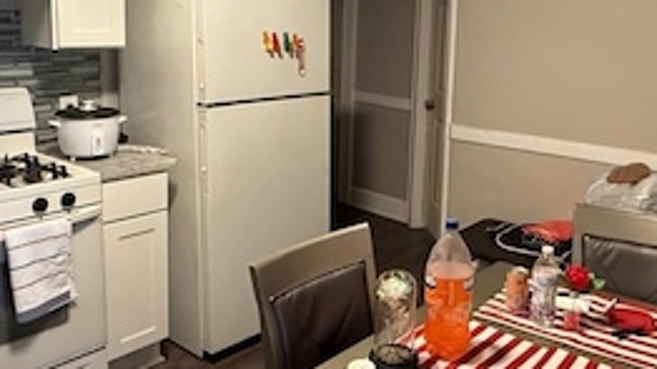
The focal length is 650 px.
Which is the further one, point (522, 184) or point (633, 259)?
point (522, 184)

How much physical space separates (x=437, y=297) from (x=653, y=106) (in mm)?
1816

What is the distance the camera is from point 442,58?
409cm

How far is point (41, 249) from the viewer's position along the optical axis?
228 centimetres

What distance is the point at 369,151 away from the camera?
15.9 ft

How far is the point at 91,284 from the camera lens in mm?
2516

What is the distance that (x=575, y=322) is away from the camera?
156 cm

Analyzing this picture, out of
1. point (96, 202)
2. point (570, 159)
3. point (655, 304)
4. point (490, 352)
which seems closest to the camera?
point (490, 352)

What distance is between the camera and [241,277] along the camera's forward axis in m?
2.99

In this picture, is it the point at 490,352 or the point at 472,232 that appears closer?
the point at 490,352

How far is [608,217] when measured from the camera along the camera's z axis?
74.8 inches

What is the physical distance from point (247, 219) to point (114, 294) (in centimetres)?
60

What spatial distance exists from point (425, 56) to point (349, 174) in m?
1.23

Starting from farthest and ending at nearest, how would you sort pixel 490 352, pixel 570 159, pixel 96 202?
pixel 570 159, pixel 96 202, pixel 490 352

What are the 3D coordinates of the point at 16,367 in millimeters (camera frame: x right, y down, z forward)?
(-1018, 589, 2385)

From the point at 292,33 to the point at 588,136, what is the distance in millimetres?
1459

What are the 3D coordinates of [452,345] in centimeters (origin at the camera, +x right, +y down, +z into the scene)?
(28, 34, 142)

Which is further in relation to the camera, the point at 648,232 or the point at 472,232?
the point at 472,232

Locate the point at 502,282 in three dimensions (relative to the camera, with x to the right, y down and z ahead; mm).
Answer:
(512, 274, 1856)

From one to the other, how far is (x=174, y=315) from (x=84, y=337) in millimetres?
546

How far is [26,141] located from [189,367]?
1151mm

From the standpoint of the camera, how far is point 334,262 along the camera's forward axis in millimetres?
1707

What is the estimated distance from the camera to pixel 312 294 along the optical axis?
163 cm
